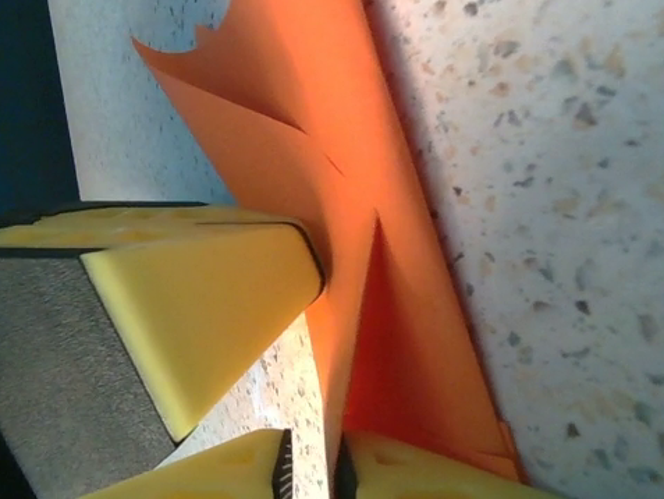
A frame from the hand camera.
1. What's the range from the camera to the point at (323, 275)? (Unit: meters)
0.106 meters.
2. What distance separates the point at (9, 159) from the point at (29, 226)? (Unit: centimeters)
53.1 centimeters.
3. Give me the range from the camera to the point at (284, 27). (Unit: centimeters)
9.7 centimeters.
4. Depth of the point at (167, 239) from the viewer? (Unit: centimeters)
9.3 centimeters.
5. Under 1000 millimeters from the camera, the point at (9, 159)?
Yes.
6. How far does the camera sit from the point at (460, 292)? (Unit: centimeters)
7.8 centimeters.
